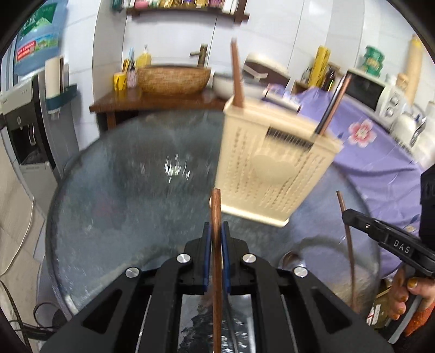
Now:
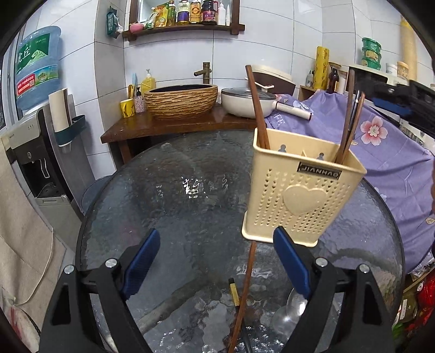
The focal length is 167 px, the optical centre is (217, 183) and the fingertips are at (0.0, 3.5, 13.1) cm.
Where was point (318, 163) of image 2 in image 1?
[288, 128]
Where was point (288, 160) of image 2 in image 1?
[258, 123]
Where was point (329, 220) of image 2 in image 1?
[299, 199]
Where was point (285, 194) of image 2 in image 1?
[254, 158]
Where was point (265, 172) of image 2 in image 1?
[234, 131]
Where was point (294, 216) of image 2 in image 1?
[262, 187]
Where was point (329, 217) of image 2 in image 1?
[298, 195]
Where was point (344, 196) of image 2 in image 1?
[314, 174]
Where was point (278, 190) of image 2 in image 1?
[247, 153]
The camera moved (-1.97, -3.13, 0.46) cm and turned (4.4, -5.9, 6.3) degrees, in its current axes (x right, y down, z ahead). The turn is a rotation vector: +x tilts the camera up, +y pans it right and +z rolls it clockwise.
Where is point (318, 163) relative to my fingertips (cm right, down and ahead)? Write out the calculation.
Match in image 1: (288, 128)
Lens distortion: too large to triangulate
Estimated depth ≈ 14.6 cm
Right of the camera ≈ 10.3 cm
Down from the camera ≈ -2.1 cm
From the fingertips = (right, down, depth) - fingertips = (10.3, -2.1, 14.6) - (0.0, 3.5, 13.1) = (10.3, -5.6, 1.5) cm
Would the fingertips close on that exact spot? no
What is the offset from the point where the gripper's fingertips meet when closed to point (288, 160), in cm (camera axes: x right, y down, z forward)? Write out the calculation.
Match in image 1: (258, 123)
Lens distortion: too large to triangulate
Estimated depth ≈ 15.7 cm
Right of the camera ≈ 7.2 cm
Down from the camera ≈ -2.3 cm
From the fingertips = (right, down, depth) - fingertips = (7.2, -2.3, 15.7) - (0.0, 3.5, 13.1) = (7.2, -5.8, 2.6) cm
Would the fingertips close on that exact spot? no
